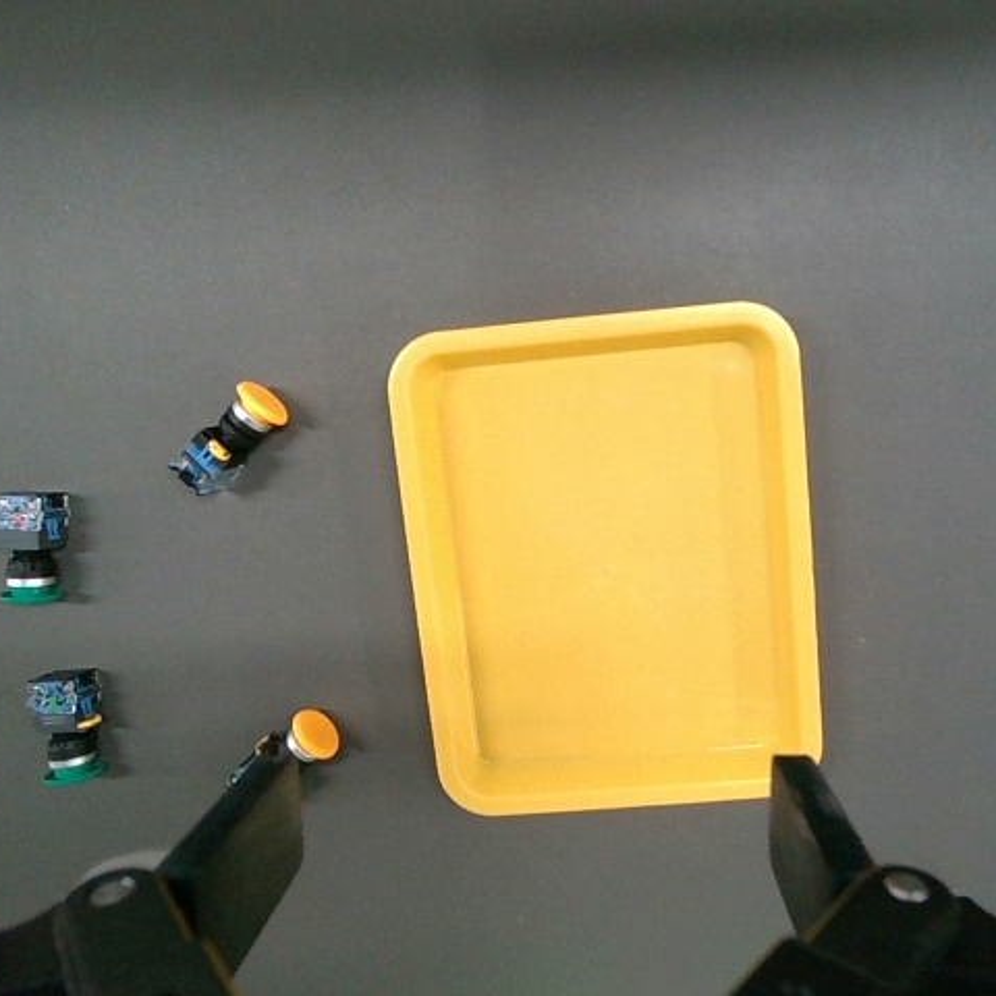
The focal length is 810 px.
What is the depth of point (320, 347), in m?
0.55
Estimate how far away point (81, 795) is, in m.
0.61
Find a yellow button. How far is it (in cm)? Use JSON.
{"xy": [260, 403], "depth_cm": 53.2}
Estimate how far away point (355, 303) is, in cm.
54.3
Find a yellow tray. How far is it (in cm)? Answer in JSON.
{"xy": [604, 465], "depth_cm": 54.9}
